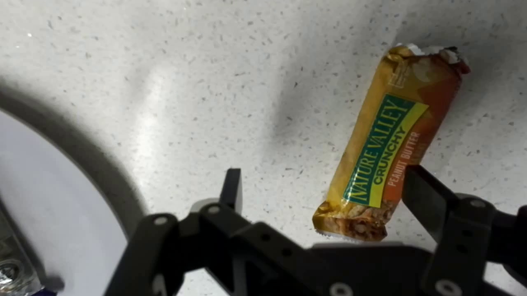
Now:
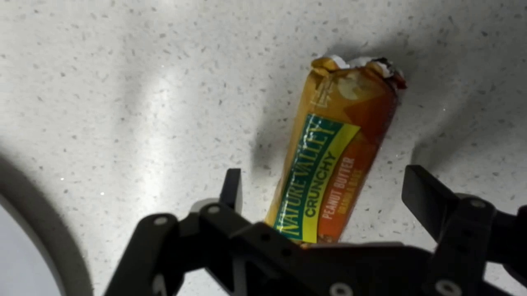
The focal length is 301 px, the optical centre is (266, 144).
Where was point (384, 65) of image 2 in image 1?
[453, 53]
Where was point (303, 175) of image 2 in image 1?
[376, 147]
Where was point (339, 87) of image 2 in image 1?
[414, 71]
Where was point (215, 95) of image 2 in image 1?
[291, 78]
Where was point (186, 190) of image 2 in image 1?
[255, 164]
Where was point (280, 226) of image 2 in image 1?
[349, 193]
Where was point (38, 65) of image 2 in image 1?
[129, 48]
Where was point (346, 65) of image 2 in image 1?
[422, 52]
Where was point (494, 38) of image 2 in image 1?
out of view
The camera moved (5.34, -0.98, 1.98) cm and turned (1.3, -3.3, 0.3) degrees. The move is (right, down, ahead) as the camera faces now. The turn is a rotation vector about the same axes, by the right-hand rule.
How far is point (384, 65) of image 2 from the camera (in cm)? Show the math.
In image 1: (453, 53)
Lens distortion: small
With the camera's turn undone = (453, 53) rotated by (-1.3, 3.3, -0.3) degrees = (476, 56)
Disparity in x = 476 - 384 = 92 px
Pixels from centre = 476 - 266 = 210 px
Depth = (focal length × move right - pixels from centre × move ahead) / disparity = (301 × 5.34 - 210 × 1.98) / 92 = (1607.34 - 415.8) / 92 = 1191.54 / 92 = 13.0 cm
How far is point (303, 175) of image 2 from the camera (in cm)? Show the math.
In image 1: (376, 147)
Lens distortion: small
With the camera's turn undone = (376, 147) rotated by (-1.3, 3.3, -0.3) degrees = (396, 153)
Disparity in x = 396 - 303 = 93 px
Pixels from centre = 396 - 266 = 130 px
Depth = (focal length × move right - pixels from centre × move ahead) / disparity = (301 × 5.34 - 130 × 1.98) / 93 = (1607.34 - 257.4) / 93 = 1349.94 / 93 = 14.5 cm
